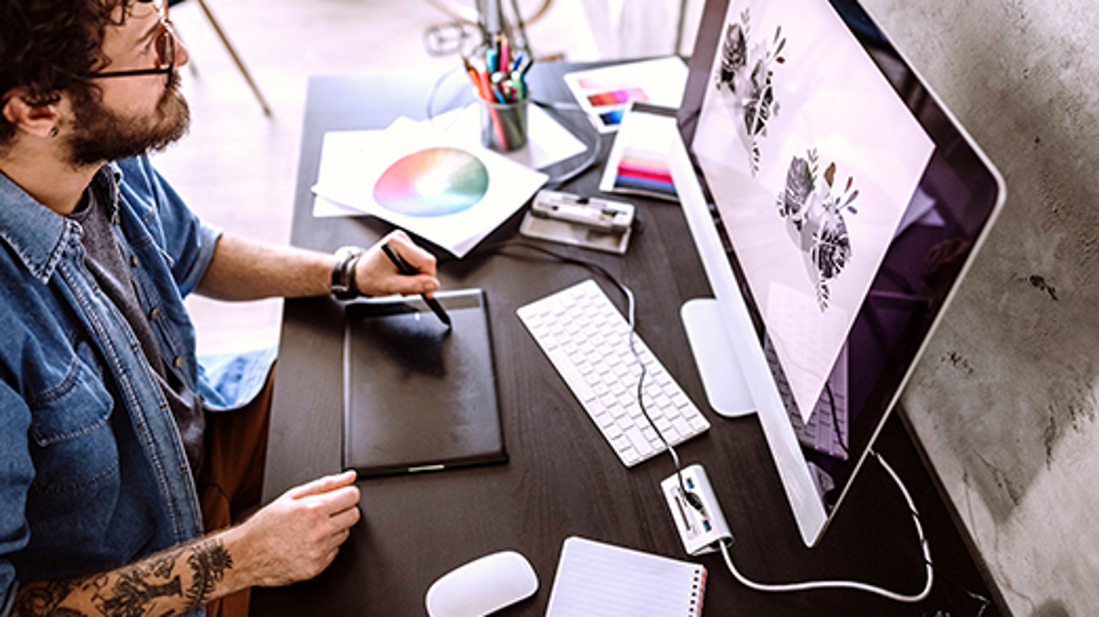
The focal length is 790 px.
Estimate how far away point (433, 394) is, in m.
0.997
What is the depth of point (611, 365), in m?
1.018
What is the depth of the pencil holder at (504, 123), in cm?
133.8
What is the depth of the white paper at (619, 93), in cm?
150.2
